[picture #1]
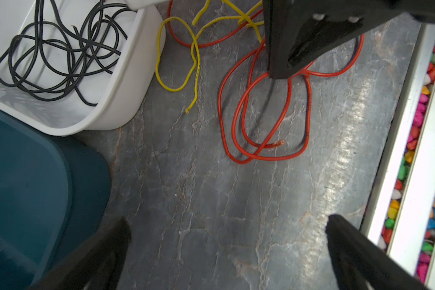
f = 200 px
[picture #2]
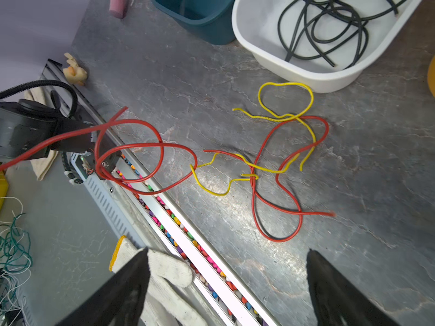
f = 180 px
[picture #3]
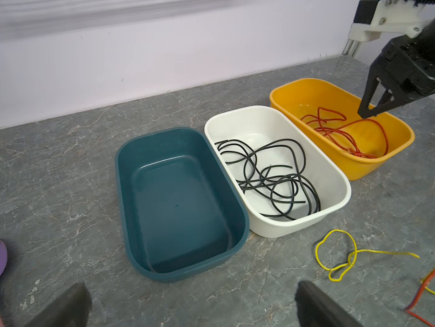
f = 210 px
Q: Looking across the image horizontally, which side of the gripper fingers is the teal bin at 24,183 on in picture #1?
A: left
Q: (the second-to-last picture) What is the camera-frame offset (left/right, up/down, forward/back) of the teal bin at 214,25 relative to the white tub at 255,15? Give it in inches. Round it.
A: 2 left / 1 down / 0 back
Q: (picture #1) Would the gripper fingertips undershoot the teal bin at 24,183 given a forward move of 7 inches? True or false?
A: false
